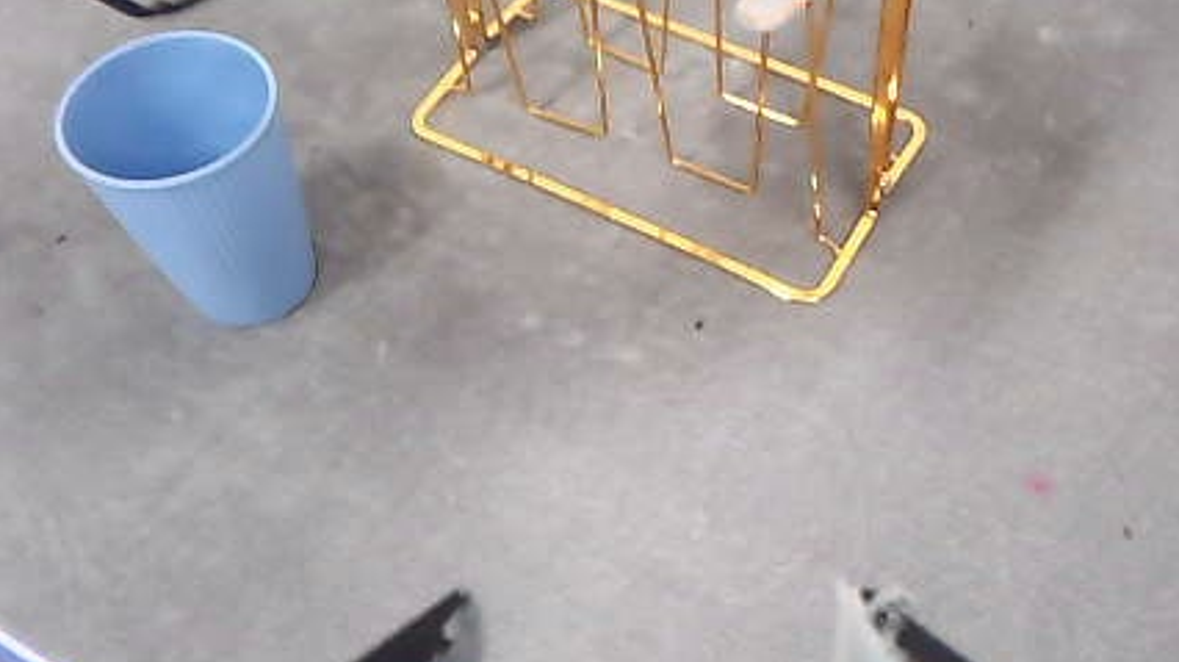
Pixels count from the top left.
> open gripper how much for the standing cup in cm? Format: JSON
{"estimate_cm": 8.0}
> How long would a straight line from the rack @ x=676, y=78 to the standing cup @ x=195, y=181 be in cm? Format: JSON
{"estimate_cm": 25.5}
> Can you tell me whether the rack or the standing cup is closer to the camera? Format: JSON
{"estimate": "standing cup"}
